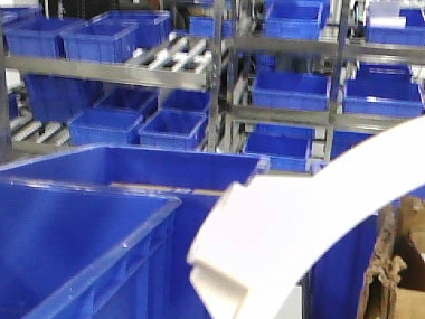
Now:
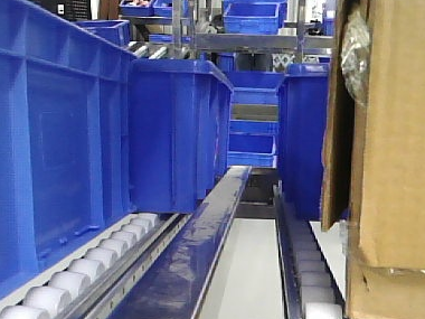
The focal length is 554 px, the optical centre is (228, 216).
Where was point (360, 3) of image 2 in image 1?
[380, 313]
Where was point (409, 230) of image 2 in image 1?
out of view
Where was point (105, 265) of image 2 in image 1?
out of view
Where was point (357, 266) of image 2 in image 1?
out of view
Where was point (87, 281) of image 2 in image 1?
out of view
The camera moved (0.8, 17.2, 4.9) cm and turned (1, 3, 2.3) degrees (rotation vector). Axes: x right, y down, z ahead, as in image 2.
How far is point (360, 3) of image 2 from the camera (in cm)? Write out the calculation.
In image 1: (380, 313)
Lens distortion: small
With the camera's turn undone = (380, 313) rotated by (-1, -3, -2.3) degrees = (354, 316)
Parallax in y = 316 - 3 = 313 px
Pixels from centre = 316 - 216 = 100 px
Depth = (focal length * move down - pixels from centre * move ahead) / parallax = (554 * 17.2 - 100 * 4.9) / 313 = (9528.8 - 490) / 313 = 9038.8 / 313 = 28.9 cm
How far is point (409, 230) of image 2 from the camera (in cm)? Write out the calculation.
In image 1: out of view, so can't triangulate
Estimated depth: about 29.1 cm
